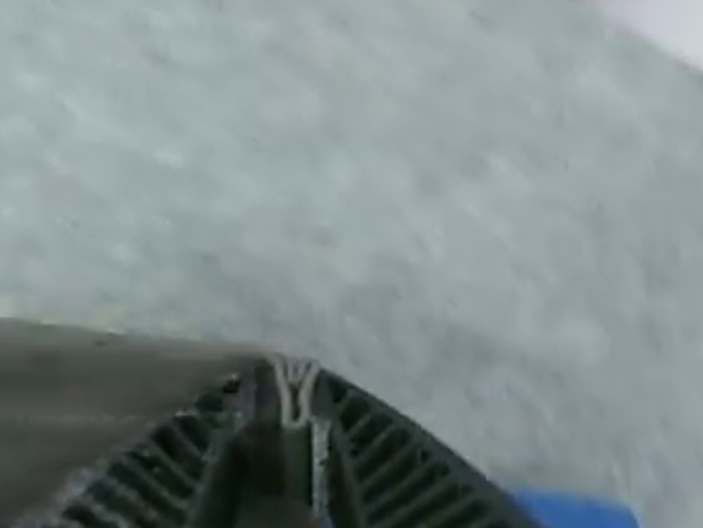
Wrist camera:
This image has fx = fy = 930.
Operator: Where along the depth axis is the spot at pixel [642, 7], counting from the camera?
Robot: 796 millimetres
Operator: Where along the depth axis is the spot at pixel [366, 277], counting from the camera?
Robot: 287 millimetres
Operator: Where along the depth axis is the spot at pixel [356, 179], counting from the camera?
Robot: 293 millimetres
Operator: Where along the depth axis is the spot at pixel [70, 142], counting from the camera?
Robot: 271 millimetres
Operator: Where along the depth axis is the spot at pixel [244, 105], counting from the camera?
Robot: 288 millimetres
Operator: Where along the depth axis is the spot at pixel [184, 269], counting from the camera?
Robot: 273 millimetres
